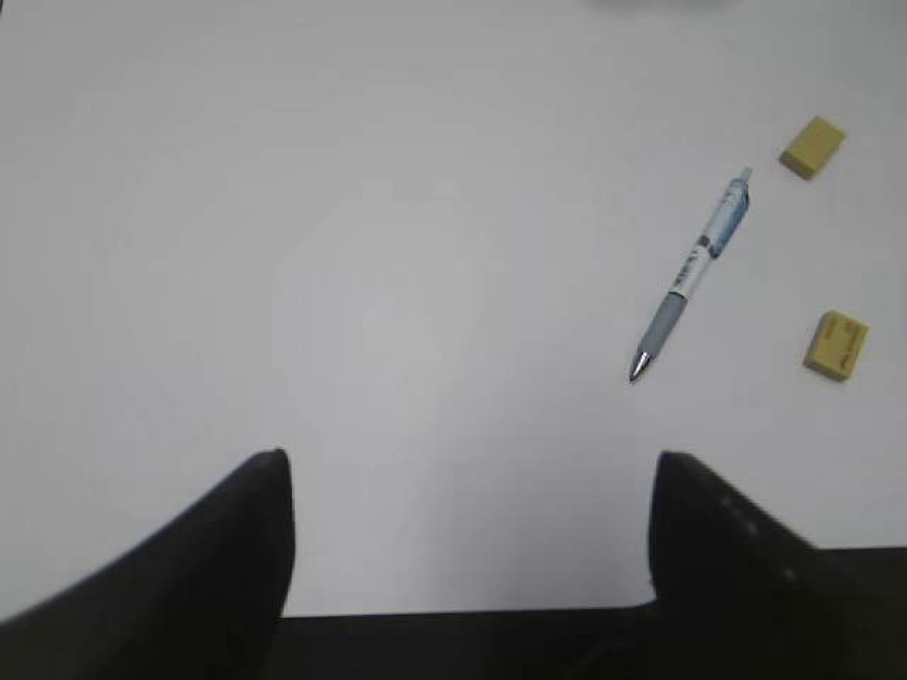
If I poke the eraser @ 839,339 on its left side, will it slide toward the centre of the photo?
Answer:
no
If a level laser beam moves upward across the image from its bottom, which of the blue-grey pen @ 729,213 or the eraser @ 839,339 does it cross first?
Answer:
the eraser
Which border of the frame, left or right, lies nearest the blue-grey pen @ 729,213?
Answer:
right
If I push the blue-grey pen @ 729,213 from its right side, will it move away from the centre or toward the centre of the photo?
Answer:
toward the centre
